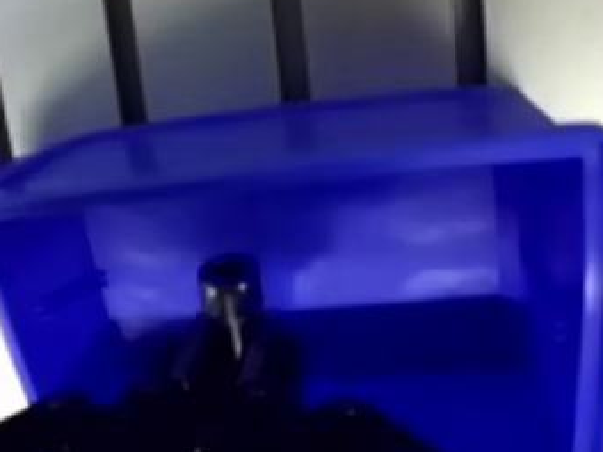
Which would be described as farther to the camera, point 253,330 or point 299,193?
point 299,193

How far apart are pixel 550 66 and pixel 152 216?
12.7 cm

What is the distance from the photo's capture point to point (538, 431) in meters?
0.17

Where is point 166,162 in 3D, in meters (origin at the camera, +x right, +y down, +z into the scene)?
(-0.030, -0.014, 0.147)

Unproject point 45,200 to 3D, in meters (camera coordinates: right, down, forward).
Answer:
(-0.054, -0.006, 0.136)

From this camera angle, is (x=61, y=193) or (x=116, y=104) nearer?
(x=61, y=193)

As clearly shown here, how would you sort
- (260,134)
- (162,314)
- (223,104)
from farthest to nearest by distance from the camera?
(162,314) → (223,104) → (260,134)

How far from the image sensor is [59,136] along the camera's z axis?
0.678ft

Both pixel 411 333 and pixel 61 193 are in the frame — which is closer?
pixel 61 193

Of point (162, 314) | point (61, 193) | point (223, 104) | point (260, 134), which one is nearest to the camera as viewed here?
point (61, 193)

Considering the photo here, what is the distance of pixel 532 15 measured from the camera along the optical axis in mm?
177

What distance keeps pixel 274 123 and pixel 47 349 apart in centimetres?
9.9

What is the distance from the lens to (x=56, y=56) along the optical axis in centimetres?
19.8

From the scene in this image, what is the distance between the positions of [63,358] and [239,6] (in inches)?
4.71

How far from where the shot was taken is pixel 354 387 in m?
0.21

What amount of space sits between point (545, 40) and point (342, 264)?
8.9cm

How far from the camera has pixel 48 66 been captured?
0.20m

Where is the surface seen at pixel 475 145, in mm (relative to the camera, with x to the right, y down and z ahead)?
(32, -15, 121)

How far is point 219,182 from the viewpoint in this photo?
132mm

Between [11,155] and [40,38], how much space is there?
0.04m

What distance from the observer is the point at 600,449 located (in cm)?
13.8

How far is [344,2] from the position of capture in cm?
18.4
